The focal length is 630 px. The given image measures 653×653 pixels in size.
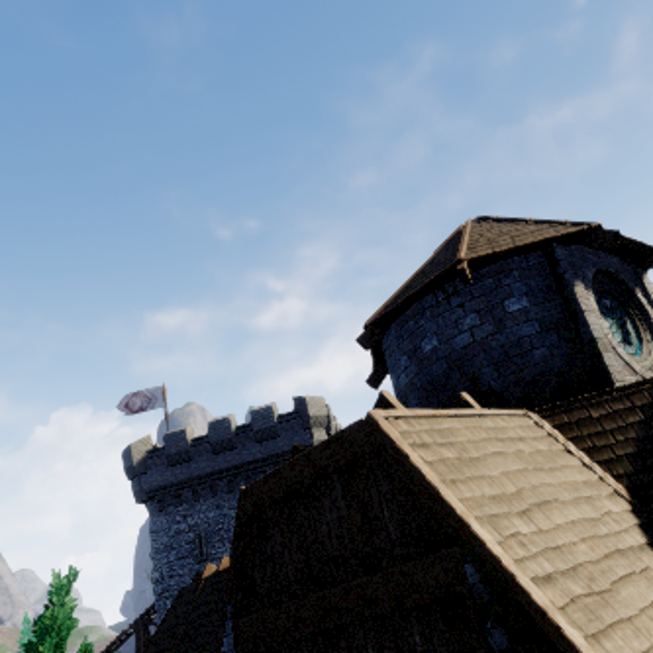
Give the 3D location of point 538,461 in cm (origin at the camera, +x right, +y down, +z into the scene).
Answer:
(266, 170, 770)

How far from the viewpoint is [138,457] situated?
37098 millimetres

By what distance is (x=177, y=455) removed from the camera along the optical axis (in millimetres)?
36624

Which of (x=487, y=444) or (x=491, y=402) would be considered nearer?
(x=487, y=444)

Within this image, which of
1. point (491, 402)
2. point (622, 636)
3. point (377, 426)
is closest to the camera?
point (622, 636)

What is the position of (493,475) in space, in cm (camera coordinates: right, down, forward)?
(190, 169, 702)

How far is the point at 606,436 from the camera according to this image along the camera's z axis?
8.48 m

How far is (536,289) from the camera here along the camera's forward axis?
10205 millimetres

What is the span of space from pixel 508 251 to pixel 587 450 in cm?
352

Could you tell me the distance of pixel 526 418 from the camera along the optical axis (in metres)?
8.80

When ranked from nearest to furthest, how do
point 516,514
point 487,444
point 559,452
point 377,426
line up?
1. point 516,514
2. point 377,426
3. point 487,444
4. point 559,452

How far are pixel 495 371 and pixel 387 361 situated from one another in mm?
2935

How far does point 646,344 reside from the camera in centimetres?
1120

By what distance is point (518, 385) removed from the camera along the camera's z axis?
32.1 ft

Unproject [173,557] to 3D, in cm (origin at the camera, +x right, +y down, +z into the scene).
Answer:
(-798, 1244, 3550)

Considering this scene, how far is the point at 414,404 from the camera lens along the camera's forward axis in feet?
37.2

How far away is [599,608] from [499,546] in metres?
1.01

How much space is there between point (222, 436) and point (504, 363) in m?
28.4

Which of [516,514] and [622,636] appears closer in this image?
[622,636]

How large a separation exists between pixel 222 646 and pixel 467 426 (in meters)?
4.72

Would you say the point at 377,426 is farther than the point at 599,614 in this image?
Yes

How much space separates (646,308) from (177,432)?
30.0 m

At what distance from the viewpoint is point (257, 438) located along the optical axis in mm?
36300
